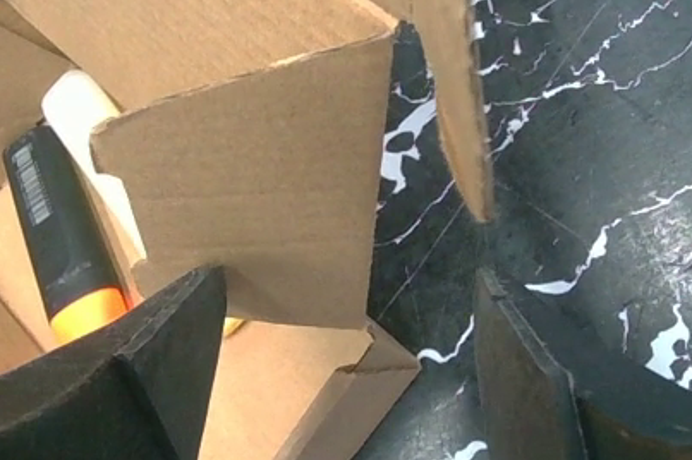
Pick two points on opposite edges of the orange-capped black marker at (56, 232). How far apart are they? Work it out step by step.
True span ≈ 2.7 cm
Opposite edges: (25, 243), (97, 218)
Apparent span = √((97 - 25)² + (243 - 218)²) = 76 px
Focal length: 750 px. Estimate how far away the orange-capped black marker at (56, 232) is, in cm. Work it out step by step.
Distance from the camera = focal length × true span / apparent span = 750 × 2.7 / 76 = 26.6 cm
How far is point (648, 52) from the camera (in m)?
0.214
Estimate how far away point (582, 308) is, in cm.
20.7
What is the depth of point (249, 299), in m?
0.159
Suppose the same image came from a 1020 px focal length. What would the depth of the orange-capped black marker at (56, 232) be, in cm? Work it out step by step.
Distance from the camera = focal length × true span / apparent span = 1020 × 2.7 / 76 = 36.2 cm
